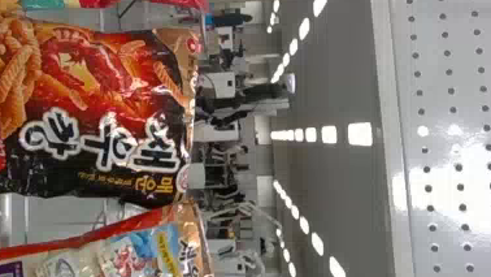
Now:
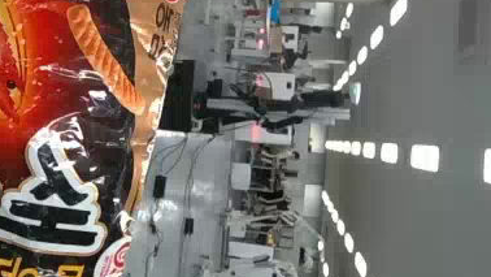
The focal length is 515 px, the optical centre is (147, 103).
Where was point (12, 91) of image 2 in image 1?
[136, 103]
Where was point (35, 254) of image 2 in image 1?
[152, 173]
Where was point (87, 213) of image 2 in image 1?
[171, 153]
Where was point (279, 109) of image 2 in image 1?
[225, 106]
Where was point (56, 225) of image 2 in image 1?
[159, 159]
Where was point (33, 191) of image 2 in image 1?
[149, 145]
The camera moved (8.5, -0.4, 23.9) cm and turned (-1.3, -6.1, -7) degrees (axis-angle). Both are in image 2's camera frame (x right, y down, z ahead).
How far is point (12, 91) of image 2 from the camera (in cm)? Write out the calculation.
Match in image 1: (136, 103)
Lens distortion: small
Corrected for the turn = (136, 103) rotated by (1.3, 6.1, 7) degrees = (192, 93)
Disparity in x = 192 − 12 = 180 px
Pixels from centre = 192 − 147 = 45 px
Depth = (focal length × move right − pixels from centre × move ahead) ÷ disparity = (515 × 8.5 − 45 × 23.9) ÷ 180 = (4377.5 − 1075.5) ÷ 180 = 3302 ÷ 180 = 18.3 cm
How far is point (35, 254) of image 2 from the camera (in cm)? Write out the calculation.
Match in image 1: (152, 173)
Lens distortion: small
Corrected for the turn = (152, 173) rotated by (1.3, 6.1, 7) degrees = (199, 165)
Disparity in x = 199 − 35 = 164 px
Pixels from centre = 199 − 147 = 52 px
Depth = (focal length × move right − pixels from centre × move ahead) ÷ disparity = (515 × 8.5 − 52 × 23.9) ÷ 164 = (4377.5 − 1242.8) ÷ 164 = 3134.7 ÷ 164 = 19.1 cm
